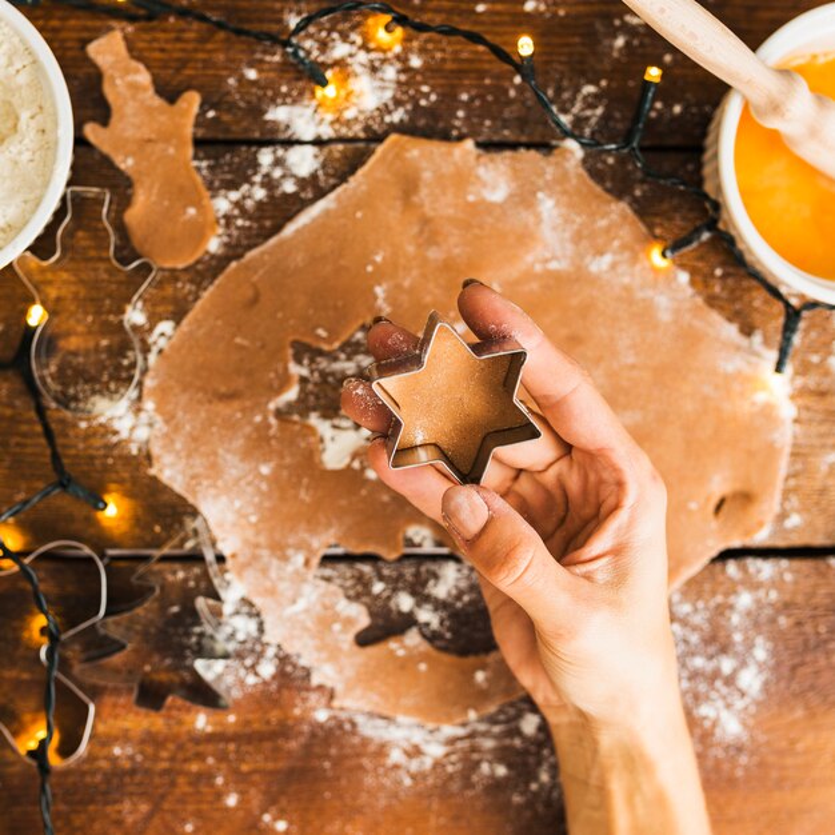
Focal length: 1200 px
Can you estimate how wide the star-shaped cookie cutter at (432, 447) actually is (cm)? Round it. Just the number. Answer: 6
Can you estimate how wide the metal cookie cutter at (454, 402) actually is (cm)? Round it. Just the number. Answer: 6
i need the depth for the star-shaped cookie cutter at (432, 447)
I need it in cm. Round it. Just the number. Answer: 47
